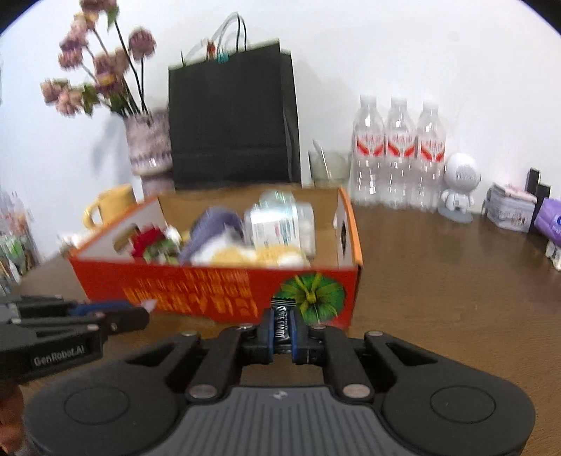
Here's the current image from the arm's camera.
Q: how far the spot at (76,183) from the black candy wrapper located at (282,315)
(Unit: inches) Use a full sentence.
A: A straight line from the spot at (76,183) to the black candy wrapper located at (282,315) would be 42.0 in long.
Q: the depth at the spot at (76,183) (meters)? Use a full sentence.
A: The spot at (76,183) sits 0.758 m from the camera.
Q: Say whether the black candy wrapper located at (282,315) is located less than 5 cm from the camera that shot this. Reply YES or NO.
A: NO
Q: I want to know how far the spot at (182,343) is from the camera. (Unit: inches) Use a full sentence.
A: The z-distance from the camera to the spot at (182,343) is 3.1 in.
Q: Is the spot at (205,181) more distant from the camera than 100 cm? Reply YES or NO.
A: NO
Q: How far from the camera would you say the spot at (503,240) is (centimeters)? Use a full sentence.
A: The depth of the spot at (503,240) is 35.2 cm.
